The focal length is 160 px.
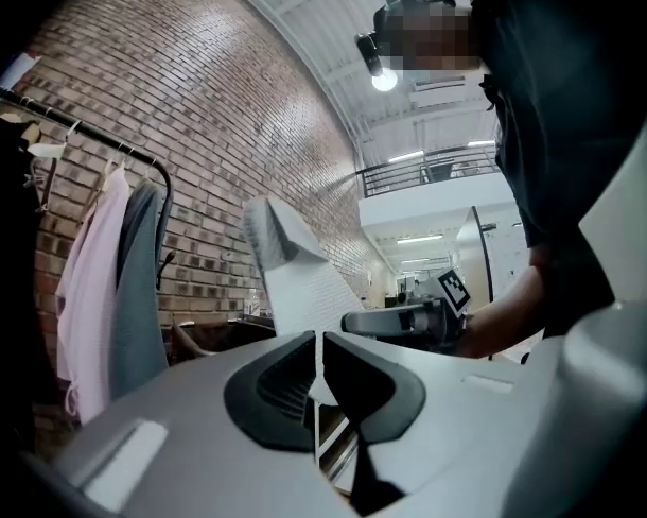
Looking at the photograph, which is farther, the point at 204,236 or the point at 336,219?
the point at 336,219

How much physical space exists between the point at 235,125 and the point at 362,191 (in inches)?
127.08

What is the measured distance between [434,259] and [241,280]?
6180 mm

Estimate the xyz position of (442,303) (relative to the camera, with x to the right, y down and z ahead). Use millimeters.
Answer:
(148, 55, 171)

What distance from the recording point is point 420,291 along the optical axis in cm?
21.9

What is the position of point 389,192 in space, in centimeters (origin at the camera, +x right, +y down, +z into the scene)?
(133.8, -132.7, 295.9)

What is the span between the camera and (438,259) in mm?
5088

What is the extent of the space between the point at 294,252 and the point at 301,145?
1741 millimetres

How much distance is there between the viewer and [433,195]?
2.538m

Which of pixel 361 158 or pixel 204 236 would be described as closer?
pixel 204 236

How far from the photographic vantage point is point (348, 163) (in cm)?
304.6

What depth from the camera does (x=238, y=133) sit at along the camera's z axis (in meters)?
0.773

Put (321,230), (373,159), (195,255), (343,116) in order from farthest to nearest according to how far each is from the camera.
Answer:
(373,159) > (343,116) > (321,230) > (195,255)

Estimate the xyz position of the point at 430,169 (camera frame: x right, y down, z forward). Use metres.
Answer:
(2.237, -1.855, 2.741)

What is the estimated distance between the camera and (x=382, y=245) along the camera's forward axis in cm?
451.8

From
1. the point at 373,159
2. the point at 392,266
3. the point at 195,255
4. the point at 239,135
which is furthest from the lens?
the point at 392,266

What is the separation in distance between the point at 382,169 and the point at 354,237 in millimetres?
2035

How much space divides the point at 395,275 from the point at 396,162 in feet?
12.667

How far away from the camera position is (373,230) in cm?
339.8

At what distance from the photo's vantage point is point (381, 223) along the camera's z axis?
3024mm

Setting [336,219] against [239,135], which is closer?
[239,135]

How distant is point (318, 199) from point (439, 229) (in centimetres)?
328.8

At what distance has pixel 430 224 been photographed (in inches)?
119.84
